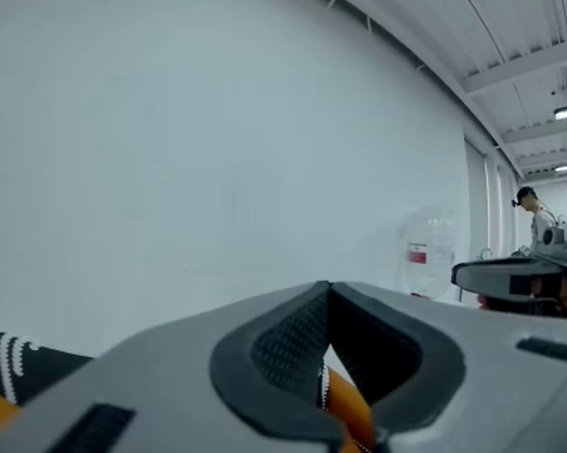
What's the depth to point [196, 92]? 77.7 centimeters
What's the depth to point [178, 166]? 77.8 centimeters
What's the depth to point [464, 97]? 166.3 centimeters
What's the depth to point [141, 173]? 72.6 centimeters
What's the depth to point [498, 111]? 194.1 centimeters
